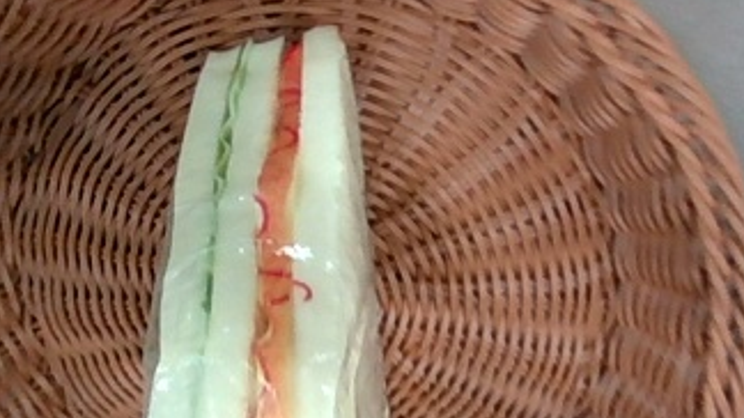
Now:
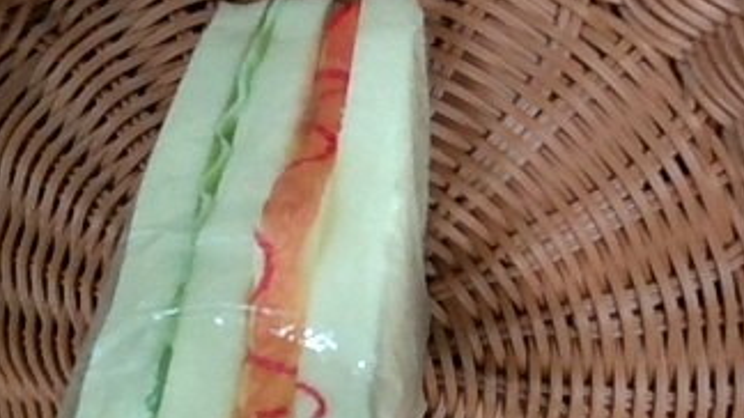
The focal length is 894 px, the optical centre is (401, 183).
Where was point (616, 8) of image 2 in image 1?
[474, 24]
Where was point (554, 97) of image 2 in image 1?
[440, 89]
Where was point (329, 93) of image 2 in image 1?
[289, 104]
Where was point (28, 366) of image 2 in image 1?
[96, 325]
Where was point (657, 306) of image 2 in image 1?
[528, 221]
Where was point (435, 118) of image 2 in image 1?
[361, 112]
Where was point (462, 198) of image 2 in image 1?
[387, 164]
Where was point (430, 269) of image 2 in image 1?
[371, 214]
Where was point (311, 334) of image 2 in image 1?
[297, 250]
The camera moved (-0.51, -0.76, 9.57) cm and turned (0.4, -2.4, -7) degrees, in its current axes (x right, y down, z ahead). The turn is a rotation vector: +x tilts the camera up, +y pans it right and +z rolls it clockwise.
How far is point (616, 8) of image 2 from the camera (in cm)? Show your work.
Same point in image 1: (474, 24)
Lens distortion: small
Without the rotation = (474, 24) rotated by (-0.4, 2.4, 7) degrees = (530, 42)
Shift in x = 530 - 616 = -86 px
Pixels from centre = 530 - 401 = 129 px
Depth = (focal length * move right - pixels from centre * move ahead) / shift = (894 * (-0.51) - 129 * 9.57) / (-86) = (-455.94 - 1234.53) / (-86) = -1690.47 / (-86) = 19.7 cm
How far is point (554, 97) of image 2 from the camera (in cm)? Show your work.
Same point in image 1: (440, 89)
Lens distortion: small
Without the rotation = (440, 89) rotated by (-0.4, 2.4, 7) degrees = (488, 103)
Shift in x = 488 - 554 = -66 px
Pixels from centre = 488 - 401 = 87 px
Depth = (focal length * move right - pixels from centre * move ahead) / shift = (894 * (-0.51) - 87 * 9.57) / (-66) = (-455.94 - 832.59) / (-66) = -1288.53 / (-66) = 19.5 cm
